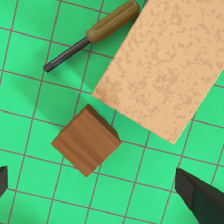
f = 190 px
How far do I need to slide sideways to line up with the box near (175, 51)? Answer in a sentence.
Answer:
It's 2.6 inches to the right.
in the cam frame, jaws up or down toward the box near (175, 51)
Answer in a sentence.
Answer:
The gripper should go up.
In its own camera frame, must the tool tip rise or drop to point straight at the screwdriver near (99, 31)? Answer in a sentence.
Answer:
Camera frame says up.
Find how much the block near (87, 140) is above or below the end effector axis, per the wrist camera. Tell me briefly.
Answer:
A correction of 0.4 inches up.
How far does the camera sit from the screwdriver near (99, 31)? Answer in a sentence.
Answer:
I'd say 7.3 inches.
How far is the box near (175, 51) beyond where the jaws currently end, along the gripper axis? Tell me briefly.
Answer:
Close to 1.4 inches.
